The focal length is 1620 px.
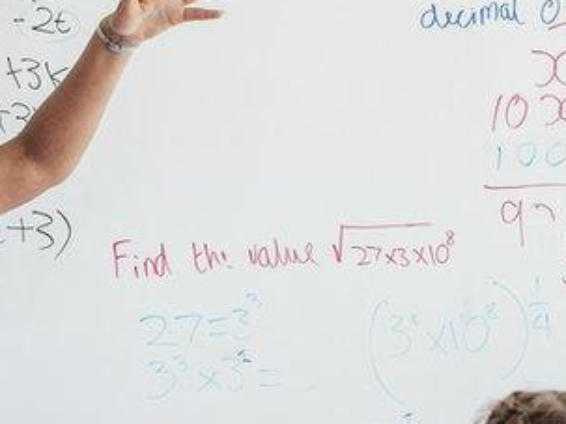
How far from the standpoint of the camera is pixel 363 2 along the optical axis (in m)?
2.55

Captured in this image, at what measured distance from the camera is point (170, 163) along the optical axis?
2.49 metres

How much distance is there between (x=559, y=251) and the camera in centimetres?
260

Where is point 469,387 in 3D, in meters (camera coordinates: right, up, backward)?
(0.29, -0.27, -2.56)

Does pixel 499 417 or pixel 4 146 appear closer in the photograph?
pixel 499 417

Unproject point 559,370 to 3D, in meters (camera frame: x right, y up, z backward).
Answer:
(0.43, -0.25, -2.59)

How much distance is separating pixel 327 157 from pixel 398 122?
0.41 feet

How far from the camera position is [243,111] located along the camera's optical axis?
251cm

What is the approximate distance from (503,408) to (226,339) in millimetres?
851

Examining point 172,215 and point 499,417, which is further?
point 172,215

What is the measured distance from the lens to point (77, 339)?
245 cm

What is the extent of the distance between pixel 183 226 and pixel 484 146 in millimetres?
488

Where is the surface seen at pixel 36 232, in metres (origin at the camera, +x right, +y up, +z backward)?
(-0.37, -0.03, -2.45)

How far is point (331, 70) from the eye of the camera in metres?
2.54

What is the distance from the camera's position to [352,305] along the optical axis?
8.29ft

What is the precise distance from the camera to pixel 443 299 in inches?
100

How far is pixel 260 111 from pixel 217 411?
47 cm

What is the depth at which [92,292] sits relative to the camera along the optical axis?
2.45 meters

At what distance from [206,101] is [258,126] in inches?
3.5

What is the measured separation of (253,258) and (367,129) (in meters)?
0.27
